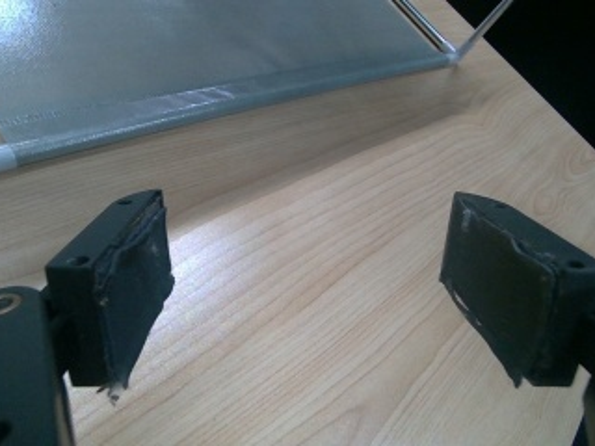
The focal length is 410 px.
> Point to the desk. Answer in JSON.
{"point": [335, 307]}
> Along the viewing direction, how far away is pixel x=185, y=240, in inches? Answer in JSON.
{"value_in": 7.8}
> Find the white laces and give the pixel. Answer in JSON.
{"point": null}
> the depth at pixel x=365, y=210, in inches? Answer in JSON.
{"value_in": 10.5}
